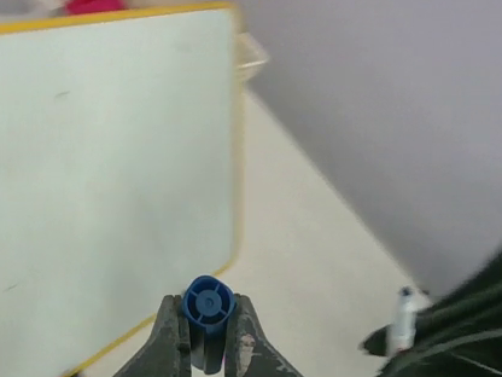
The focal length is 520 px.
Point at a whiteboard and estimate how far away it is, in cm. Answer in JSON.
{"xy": [41, 132], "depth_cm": 35.3}
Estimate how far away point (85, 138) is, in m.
0.383
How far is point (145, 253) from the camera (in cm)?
47.2
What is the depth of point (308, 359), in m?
0.607
